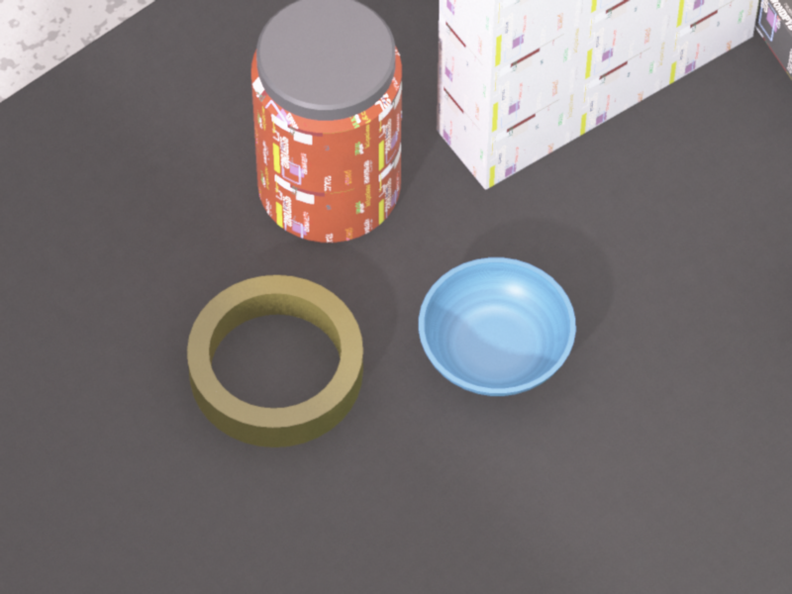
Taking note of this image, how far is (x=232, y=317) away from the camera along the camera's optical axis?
1.980 m

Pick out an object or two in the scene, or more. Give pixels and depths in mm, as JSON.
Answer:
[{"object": "jar", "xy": [328, 119], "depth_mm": 1910}]

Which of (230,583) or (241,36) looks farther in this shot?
(241,36)

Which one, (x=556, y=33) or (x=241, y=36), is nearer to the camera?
(x=556, y=33)

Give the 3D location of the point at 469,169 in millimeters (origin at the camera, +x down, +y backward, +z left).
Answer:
(-76, -2047, -44)

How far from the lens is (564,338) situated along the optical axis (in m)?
1.968

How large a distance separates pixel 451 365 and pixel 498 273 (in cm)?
6.3

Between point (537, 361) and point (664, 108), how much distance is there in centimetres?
19.8

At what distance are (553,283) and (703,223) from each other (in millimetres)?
111

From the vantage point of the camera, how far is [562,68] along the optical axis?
1.983 meters

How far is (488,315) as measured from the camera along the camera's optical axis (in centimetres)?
199.2

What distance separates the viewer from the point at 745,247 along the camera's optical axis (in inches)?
79.59

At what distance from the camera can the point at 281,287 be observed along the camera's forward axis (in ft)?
6.491

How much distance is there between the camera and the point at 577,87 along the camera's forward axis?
6.601ft

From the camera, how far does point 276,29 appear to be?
1.927 m

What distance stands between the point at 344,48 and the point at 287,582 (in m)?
0.301

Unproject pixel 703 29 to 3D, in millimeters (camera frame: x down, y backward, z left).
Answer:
(-161, -2052, -185)
